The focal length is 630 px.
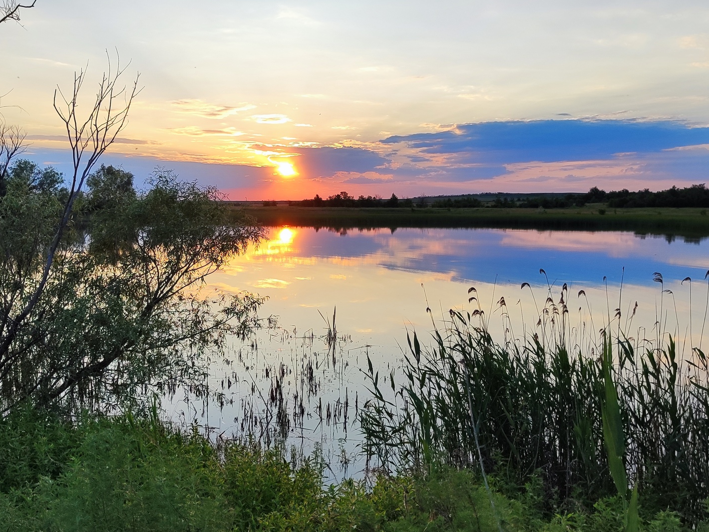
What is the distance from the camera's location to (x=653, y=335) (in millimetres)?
16238

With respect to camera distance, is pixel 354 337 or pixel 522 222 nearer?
pixel 354 337

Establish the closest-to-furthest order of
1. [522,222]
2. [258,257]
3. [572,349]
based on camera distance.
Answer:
[572,349] < [258,257] < [522,222]

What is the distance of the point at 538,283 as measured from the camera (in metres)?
24.4

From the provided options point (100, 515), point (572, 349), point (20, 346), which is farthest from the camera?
point (572, 349)

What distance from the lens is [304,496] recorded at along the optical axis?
571 cm

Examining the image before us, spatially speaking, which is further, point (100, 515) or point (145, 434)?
point (145, 434)

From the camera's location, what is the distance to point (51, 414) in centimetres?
790

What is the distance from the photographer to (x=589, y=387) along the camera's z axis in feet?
24.7

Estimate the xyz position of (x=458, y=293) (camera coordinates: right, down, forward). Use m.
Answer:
(3.70, 1.01, 23.09)

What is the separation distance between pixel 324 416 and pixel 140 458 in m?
6.94

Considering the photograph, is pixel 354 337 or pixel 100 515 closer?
pixel 100 515

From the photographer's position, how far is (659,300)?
22.5 metres

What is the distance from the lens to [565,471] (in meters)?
7.26

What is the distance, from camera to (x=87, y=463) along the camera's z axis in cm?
323

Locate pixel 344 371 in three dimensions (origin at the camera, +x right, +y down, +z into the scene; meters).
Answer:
(-0.24, 2.33, 13.90)

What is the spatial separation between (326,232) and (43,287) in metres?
63.0

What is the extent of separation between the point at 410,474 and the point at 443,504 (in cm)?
249

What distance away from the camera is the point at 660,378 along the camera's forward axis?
752cm

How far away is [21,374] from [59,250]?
211cm

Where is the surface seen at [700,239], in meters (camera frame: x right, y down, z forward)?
(23.33, -1.71, 45.06)

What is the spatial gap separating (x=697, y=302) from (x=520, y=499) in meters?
18.7

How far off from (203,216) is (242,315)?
214cm
